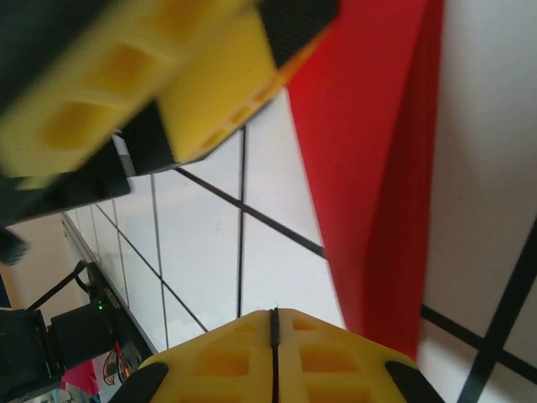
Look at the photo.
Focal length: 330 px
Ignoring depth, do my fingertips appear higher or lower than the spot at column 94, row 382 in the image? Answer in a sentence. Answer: In the image, the fingertips appear higher than the spot at column 94, row 382.
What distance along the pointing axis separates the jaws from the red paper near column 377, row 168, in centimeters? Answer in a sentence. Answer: Ignoring sideways offset, the red paper near column 377, row 168 is ahead of the fingertips along the gripper's axis by 1.8 centimeters.
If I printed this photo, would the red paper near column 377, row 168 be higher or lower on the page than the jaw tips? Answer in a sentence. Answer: The red paper near column 377, row 168 is higher in the photo.
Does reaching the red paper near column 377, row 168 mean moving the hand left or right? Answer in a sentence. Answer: Horizontally, the red paper near column 377, row 168 is offset from the gripper to the right.
